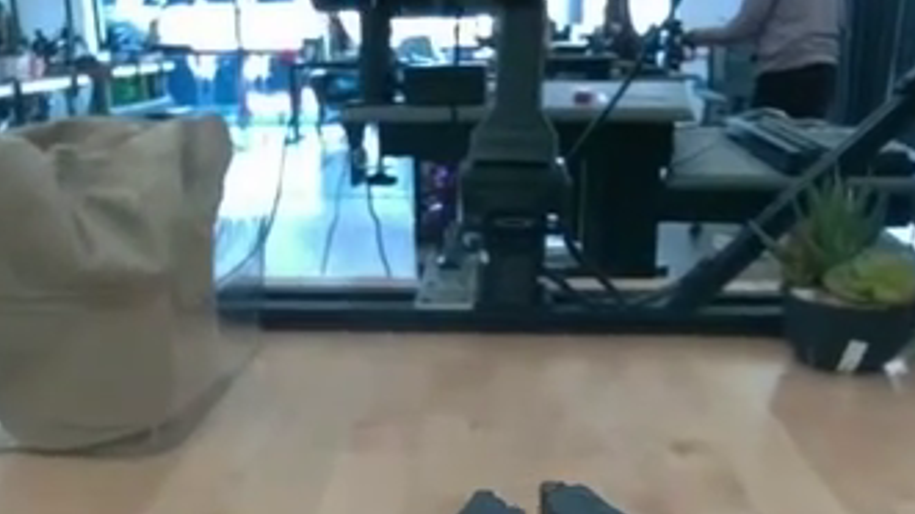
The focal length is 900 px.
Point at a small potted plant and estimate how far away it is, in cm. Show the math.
Location: (858, 286)
Opposite edges: (841, 179), (866, 371)
Apparent size = sqrt((866 - 841)^2 + (371 - 179)^2) = 194 px
Physical size ≈ 15.2 cm
Distance from the camera = focal length * physical size / apparent size = 900 * 15.2 / 194 = 70.5 cm
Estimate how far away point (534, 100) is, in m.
0.723
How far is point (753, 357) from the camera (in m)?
0.699
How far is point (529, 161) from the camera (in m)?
0.725
